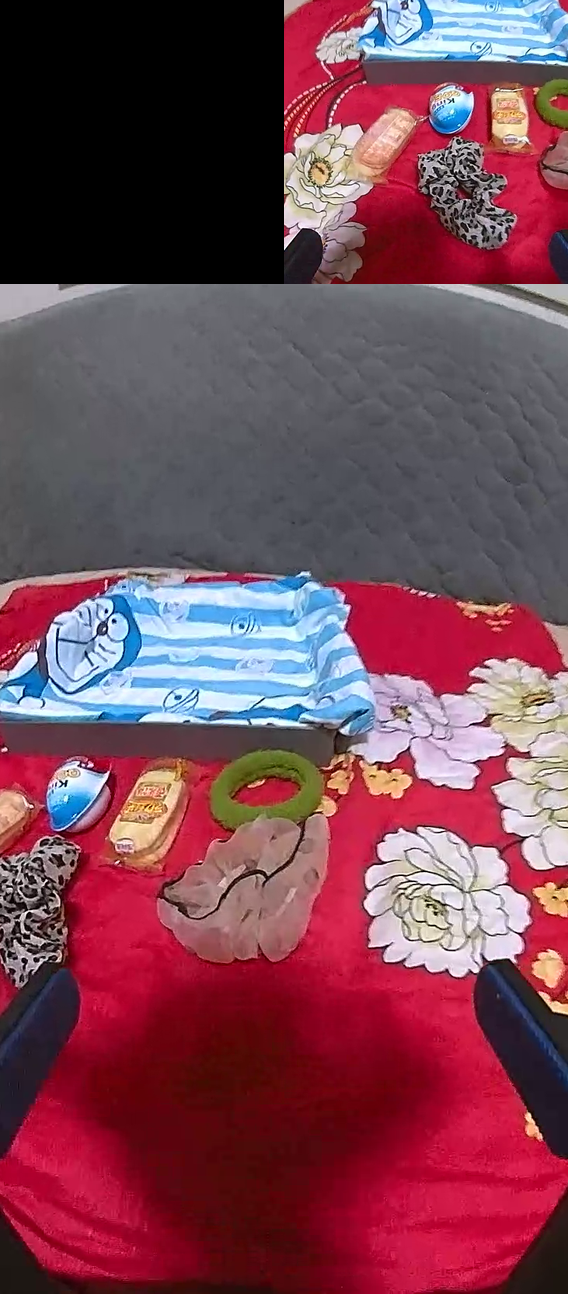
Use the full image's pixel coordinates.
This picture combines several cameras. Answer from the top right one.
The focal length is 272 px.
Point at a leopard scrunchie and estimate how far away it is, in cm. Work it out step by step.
Location: (464, 194)
Edges: (437, 215), (501, 174)
Apparent size = √((501 − 437)² + (215 − 174)²) = 76 px
Real size ≈ 6.3 cm
Distance = focal length × real size ÷ apparent size = 272 × 6.3 ÷ 76 = 22.5 cm
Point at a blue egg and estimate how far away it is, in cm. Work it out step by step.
Location: (451, 114)
Edges: (429, 109), (473, 110)
Apparent size = √((473 − 429)² + (110 − 109)²) = 44 px
Real size ≈ 4.7 cm
Distance = focal length × real size ÷ apparent size = 272 × 4.7 ÷ 44 = 29.1 cm
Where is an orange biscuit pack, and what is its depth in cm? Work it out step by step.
Location: (383, 144)
Edges: (365, 132), (399, 155)
Apparent size = √((399 − 365)² + (155 − 132)²) = 41 px
Real size ≈ 4.2 cm
Distance = focal length × real size ÷ apparent size = 272 × 4.2 ÷ 41 = 27.9 cm
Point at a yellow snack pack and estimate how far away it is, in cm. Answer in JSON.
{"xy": [508, 119], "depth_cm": 27.9}
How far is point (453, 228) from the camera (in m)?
0.217
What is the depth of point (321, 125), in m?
0.300
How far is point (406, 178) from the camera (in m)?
0.264
